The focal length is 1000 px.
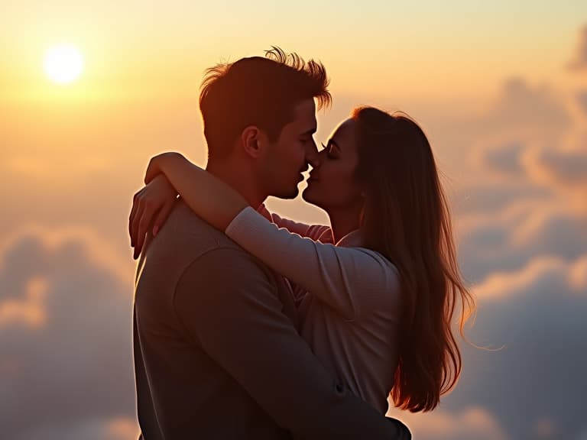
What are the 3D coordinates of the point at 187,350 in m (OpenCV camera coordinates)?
(-0.40, 0.49, 3.76)

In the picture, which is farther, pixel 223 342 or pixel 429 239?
pixel 429 239

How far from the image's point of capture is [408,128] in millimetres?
4393

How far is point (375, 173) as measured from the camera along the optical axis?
4328 millimetres

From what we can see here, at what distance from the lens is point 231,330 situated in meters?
3.56

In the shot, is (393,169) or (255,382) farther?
(393,169)

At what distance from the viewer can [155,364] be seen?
3868 mm

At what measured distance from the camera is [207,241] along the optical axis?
12.2ft

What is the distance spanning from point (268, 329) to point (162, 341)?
0.47 meters

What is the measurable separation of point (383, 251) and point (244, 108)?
2.73 feet

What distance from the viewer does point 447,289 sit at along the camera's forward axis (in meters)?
4.35

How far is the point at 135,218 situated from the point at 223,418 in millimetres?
884

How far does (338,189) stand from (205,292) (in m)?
1.07

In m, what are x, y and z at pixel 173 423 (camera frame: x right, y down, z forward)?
(-0.46, 0.79, 3.87)

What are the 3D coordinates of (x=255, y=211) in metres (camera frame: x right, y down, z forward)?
(-0.15, -0.03, 3.90)

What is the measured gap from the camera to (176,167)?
409cm

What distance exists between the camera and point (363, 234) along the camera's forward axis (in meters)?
4.25

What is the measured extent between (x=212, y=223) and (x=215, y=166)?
41 cm

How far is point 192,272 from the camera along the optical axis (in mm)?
3622

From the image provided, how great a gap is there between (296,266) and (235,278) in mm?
308

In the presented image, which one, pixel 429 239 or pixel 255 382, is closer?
pixel 255 382
